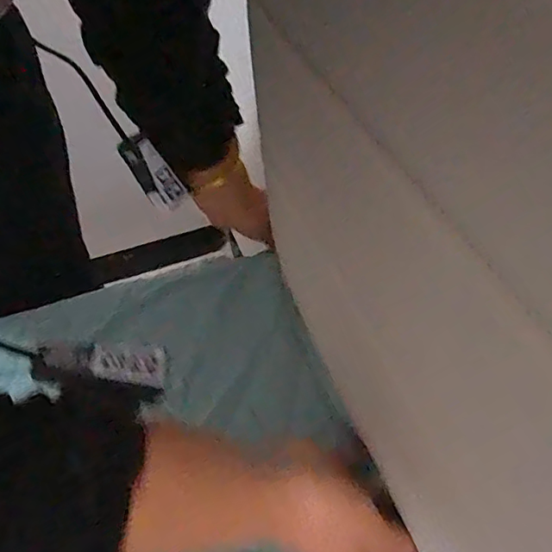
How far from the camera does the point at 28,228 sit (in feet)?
1.740

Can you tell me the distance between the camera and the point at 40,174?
0.531 m

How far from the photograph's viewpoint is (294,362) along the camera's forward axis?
1.415ft

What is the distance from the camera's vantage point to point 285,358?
434 mm

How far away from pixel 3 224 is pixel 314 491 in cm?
40.9

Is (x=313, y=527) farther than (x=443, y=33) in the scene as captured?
Yes

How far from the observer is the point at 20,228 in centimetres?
52.7

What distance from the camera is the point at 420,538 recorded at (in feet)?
1.013

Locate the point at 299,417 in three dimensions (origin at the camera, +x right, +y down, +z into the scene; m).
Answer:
(0.018, 0.107, 0.397)

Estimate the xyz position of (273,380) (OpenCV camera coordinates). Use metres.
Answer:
(-0.002, 0.084, 0.419)

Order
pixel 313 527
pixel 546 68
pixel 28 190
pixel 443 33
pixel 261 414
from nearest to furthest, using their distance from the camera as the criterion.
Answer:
1. pixel 546 68
2. pixel 443 33
3. pixel 313 527
4. pixel 261 414
5. pixel 28 190

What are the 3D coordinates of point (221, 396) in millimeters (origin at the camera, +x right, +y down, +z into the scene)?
(-42, 93, 403)

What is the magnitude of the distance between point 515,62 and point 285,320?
32.8cm

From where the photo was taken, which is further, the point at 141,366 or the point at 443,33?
the point at 141,366

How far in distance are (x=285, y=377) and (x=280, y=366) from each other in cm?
1.1

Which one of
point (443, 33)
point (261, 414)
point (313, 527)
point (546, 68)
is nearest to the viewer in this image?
point (546, 68)

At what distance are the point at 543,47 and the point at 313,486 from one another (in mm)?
238

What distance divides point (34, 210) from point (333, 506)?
1.359ft

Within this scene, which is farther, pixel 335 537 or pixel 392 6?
pixel 335 537

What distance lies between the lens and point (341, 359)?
1.204ft

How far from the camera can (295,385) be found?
16.39 inches

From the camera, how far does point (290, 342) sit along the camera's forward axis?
0.444 m

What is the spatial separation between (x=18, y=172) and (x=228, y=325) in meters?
0.265
